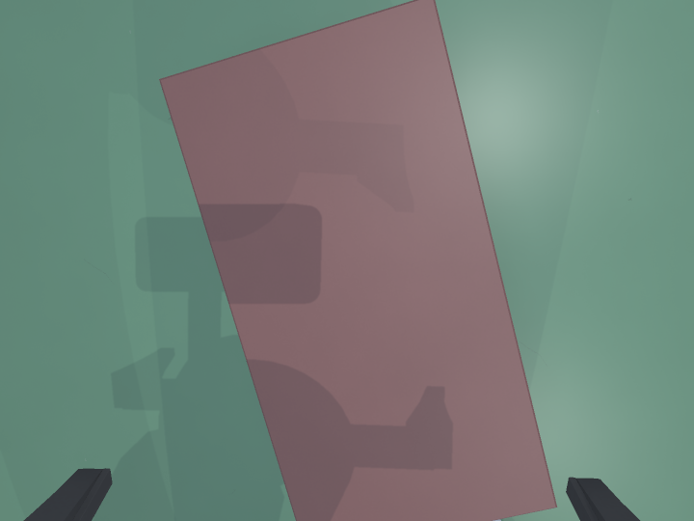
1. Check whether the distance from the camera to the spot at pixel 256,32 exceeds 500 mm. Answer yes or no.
No.
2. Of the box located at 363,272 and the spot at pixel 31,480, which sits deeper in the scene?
spot at pixel 31,480
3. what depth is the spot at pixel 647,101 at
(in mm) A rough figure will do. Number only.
298
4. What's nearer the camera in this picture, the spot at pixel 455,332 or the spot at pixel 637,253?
spot at pixel 455,332
